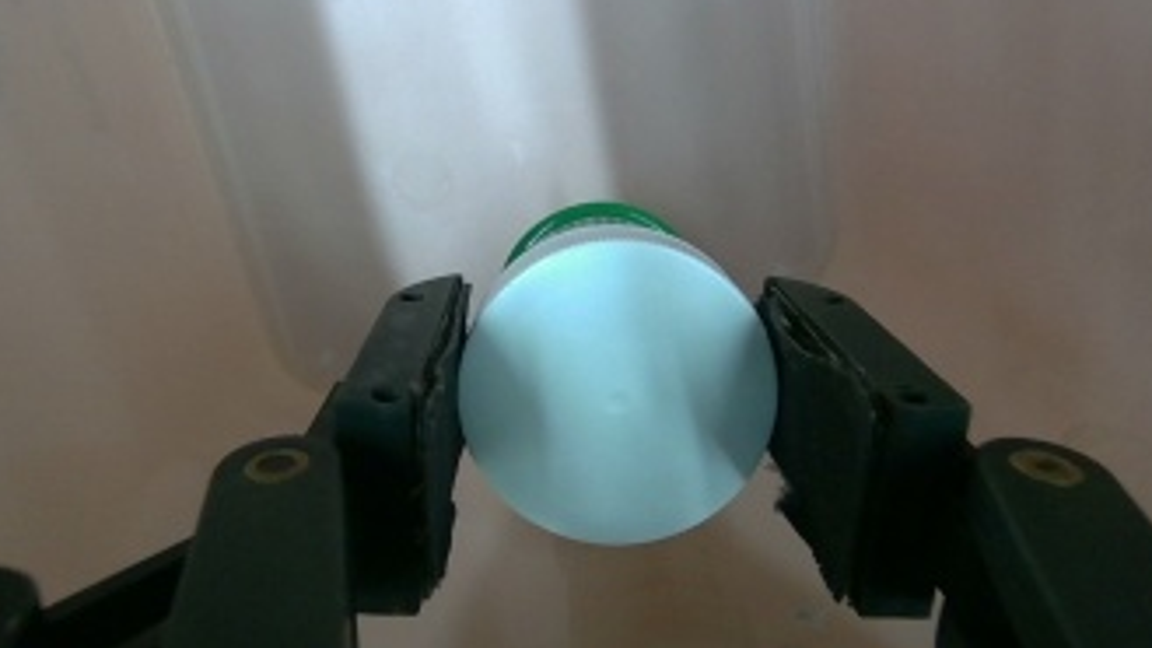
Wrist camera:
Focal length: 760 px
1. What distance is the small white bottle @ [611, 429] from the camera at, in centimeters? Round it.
9 centimeters
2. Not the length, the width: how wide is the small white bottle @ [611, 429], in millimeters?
38 millimeters
